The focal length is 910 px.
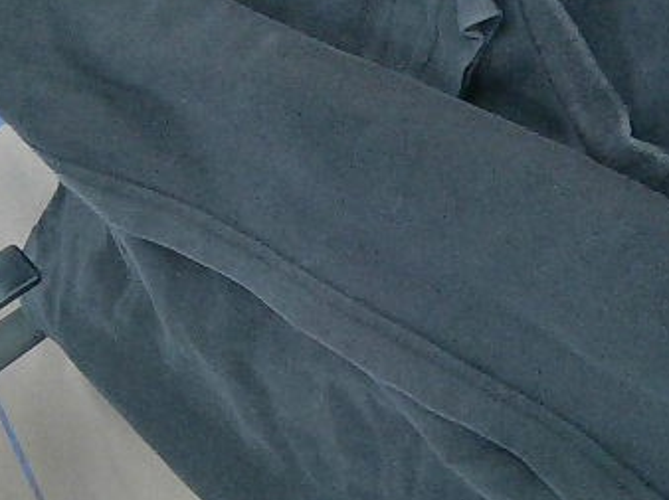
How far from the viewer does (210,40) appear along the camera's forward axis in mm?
337

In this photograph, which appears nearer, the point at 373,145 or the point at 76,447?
the point at 373,145

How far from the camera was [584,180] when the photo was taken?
272 millimetres

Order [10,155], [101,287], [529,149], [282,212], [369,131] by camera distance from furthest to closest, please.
[10,155] → [101,287] → [282,212] → [369,131] → [529,149]

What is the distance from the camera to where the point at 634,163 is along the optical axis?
0.882ft

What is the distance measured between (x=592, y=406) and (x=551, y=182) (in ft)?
0.242

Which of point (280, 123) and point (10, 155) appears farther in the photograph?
point (10, 155)

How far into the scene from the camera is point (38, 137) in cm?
38.4

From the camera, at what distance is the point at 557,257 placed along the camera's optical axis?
28.3 centimetres

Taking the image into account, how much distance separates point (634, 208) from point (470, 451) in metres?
0.108

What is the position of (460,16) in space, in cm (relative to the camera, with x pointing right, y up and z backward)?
(4.0, 7.3, -29.0)

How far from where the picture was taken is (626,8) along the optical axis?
25.9 centimetres

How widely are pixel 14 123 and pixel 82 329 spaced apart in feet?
0.412

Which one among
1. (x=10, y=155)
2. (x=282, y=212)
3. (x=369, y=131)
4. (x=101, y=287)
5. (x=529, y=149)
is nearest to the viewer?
(x=529, y=149)

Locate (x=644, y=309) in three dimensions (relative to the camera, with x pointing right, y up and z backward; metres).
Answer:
(0.092, -0.018, -0.269)

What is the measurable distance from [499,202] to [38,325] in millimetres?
301

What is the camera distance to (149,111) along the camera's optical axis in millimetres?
359

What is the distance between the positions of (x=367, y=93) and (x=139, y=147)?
0.107 m

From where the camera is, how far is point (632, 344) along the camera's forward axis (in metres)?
0.275

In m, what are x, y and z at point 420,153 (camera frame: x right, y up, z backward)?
(0.028, 0.032, -0.302)

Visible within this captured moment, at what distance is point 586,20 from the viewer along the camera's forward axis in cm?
26.8

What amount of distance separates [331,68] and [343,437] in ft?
0.532
